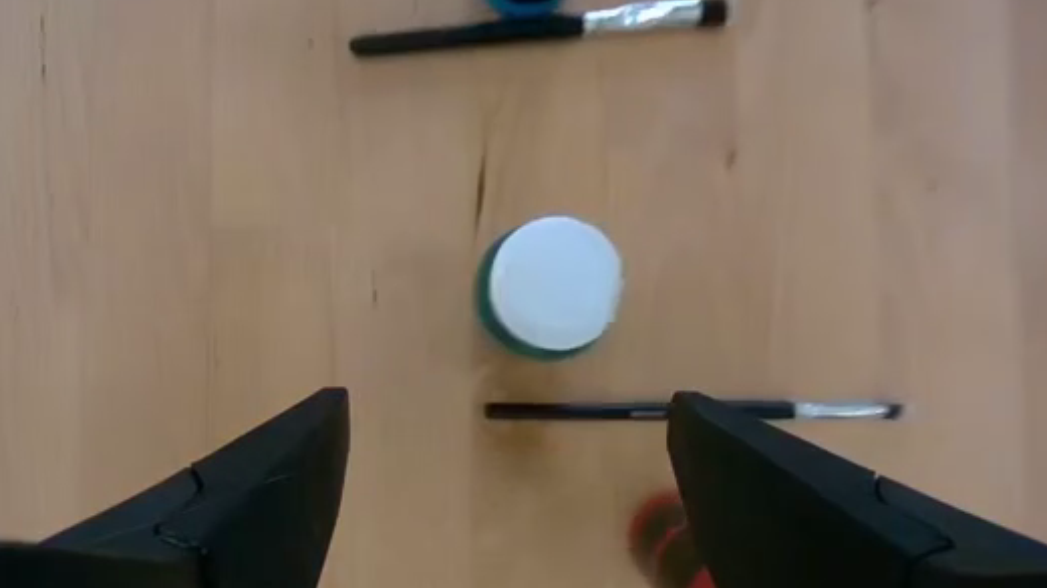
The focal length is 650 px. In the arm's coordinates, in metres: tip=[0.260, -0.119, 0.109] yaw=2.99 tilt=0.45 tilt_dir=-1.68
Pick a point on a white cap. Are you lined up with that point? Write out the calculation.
White cap: at (552, 288)
Where the gripper would land: (485, 394)
Offset right in the image ≈ 0.011 m
Offset up in the image ≈ 0.024 m
Image right, in the arm's axes = (cos(yaw), sin(yaw)) = (cos(2.99), sin(2.99)) = (-0.989, 0.151)
Image up, in the arm's axes = (-sin(yaw), cos(yaw)) = (-0.151, -0.989)
Move = offset right × image right + offset up × image up = 0.011 × (-0.989, 0.151) + 0.024 × (-0.151, -0.989) = (-0.015, -0.022) m
Target = tip + move = (0.260, -0.119) + (-0.015, -0.022) = (0.245, -0.141) m
Length of the move = √((-0.015)² + (-0.022)²) = 0.027 m
Lined up (within 0.02 m)? 0.027 ≥ 0.02, so no
